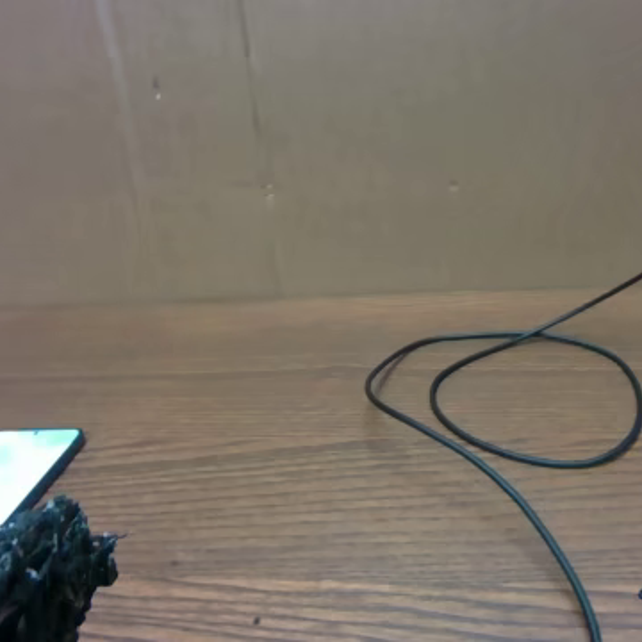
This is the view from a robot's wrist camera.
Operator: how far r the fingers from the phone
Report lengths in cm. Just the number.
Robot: 39
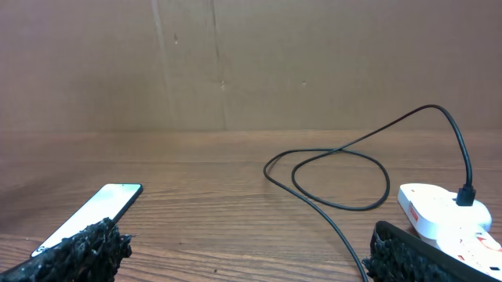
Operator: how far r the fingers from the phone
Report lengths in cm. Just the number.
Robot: 39
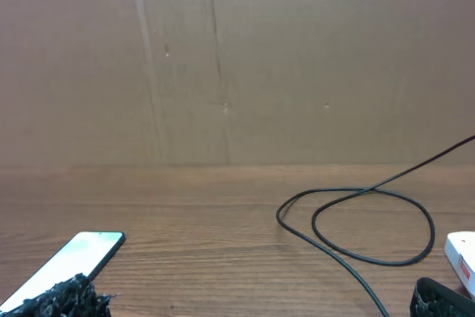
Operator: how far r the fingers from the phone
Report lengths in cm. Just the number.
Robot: 39
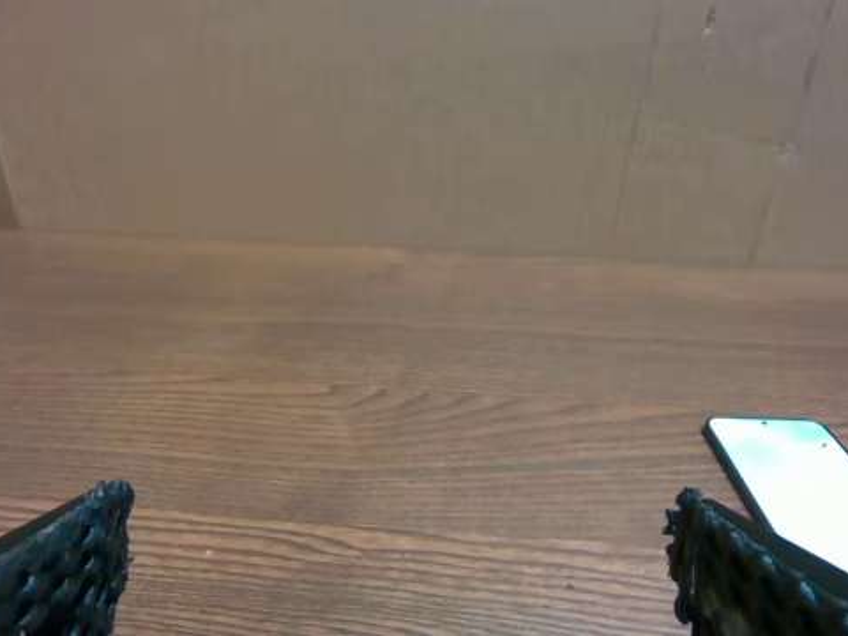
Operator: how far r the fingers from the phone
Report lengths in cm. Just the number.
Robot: 32
